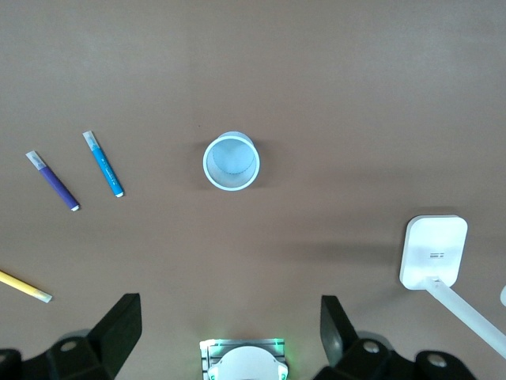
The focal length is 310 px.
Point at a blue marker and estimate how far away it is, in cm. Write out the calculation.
Location: (103, 164)
Edges: (86, 132), (121, 196)
Apparent size = √((121 - 86)² + (196 - 132)²) = 73 px
Physical size ≈ 13.5 cm
Depth = focal length · physical size / apparent size = 310 · 13.5 / 73 = 57.3 cm
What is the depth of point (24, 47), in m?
0.520
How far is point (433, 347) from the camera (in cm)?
72.9
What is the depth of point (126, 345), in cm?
13.2
